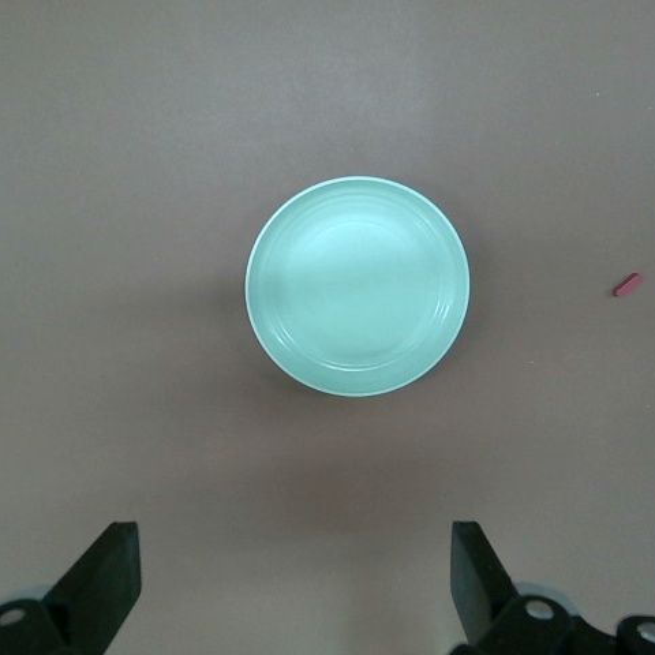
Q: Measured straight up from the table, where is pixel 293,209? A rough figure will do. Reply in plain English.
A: Pixel 293,209 is 2 cm above the table.
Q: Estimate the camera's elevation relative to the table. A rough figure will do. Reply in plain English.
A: The camera is 48 cm above the table.
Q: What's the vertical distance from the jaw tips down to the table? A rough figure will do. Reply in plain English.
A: To bring its tips level with the table, the hand must descend 34 cm.
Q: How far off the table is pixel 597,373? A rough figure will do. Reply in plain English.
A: Pixel 597,373 is 0 cm above the table.
